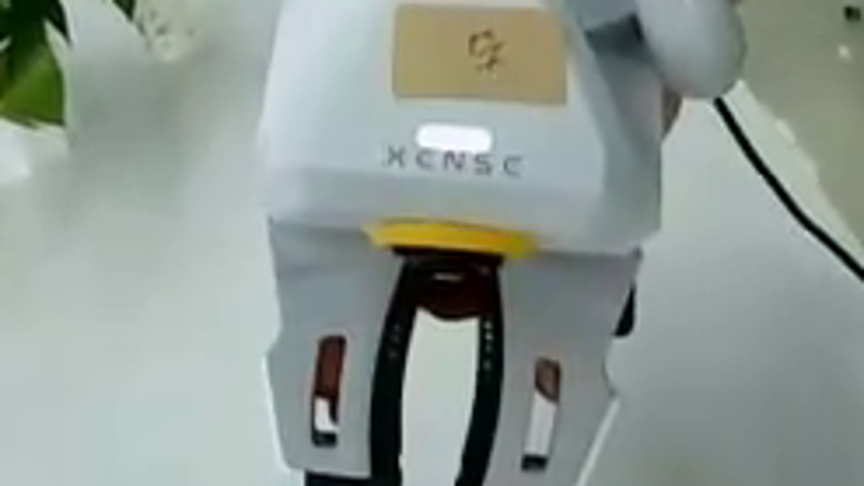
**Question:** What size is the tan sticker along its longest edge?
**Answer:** about 0.025 m

